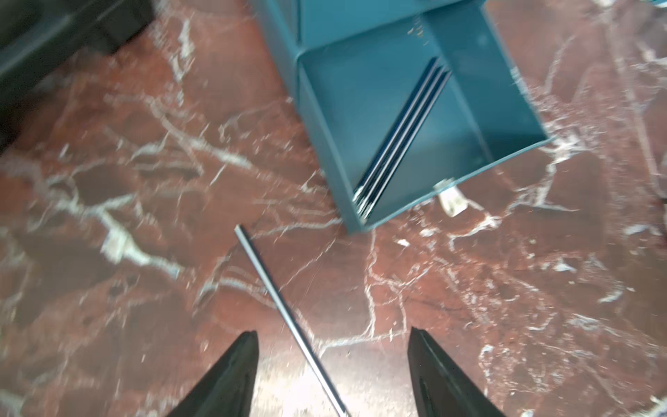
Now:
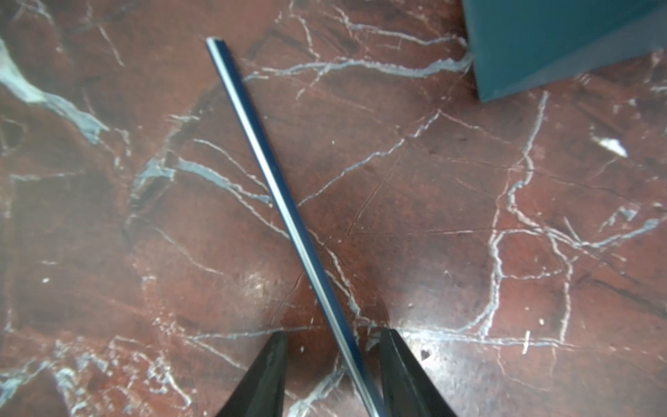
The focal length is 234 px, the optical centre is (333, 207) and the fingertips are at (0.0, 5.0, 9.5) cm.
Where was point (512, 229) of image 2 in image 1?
[373, 283]
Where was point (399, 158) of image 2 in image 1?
[321, 261]
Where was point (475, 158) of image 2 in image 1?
[352, 256]
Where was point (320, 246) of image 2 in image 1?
[291, 308]
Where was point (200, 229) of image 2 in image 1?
[231, 311]
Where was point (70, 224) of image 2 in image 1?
[160, 323]
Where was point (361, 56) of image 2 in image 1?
[299, 222]
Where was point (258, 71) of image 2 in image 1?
[256, 234]
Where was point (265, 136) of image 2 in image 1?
[262, 261]
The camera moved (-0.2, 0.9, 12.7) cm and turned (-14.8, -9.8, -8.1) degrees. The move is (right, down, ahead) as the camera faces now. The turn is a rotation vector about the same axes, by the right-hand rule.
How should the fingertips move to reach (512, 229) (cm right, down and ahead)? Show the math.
In image 1: (373, 283)
Lens distortion: small
Without the rotation = (373, 283) rotated by (14.8, 9.8, 8.1) degrees = (406, 229)
Disparity in x = 406 - 512 = -106 px
Pixels from centre = 406 - 333 = 73 px
Depth = (focal length * move right - pixels from centre * move ahead) / disparity = (234 * (-0.2) - 73 * 12.7) / (-106) = (-46.8 - 927.1) / (-106) = -973.9 / (-106) = 9.2 cm
Right of the camera = (x - centre x) * depth / focal length = (512 - 333) * 9.2 / 234 = 7.0 cm
Down from the camera = (y - centre y) * depth / focal length = (229 - 207) * 9.2 / 234 = 0.9 cm
Offset = (right, down, depth) - fingertips = (7.0, 0.9, 9.2) - (0.0, 5.0, 9.5) = (7.0, -4.1, -0.3) cm
Between the fingers? no
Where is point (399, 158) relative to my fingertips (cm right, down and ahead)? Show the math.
In image 1: (321, 261)
Lens distortion: small, but non-square pixels can throw off triangulation
Estimated depth ≈ 9.2 cm
Right of the camera = (x - centre x) * depth / focal length = (399 - 333) * 9.2 / 234 = 2.6 cm
Down from the camera = (y - centre y) * depth / focal length = (158 - 207) * 9.2 / 234 = -1.9 cm
Offset = (right, down, depth) - fingertips = (2.6, -1.9, 9.2) - (0.0, 5.0, 9.5) = (2.6, -6.9, -0.3) cm
Between the fingers? no
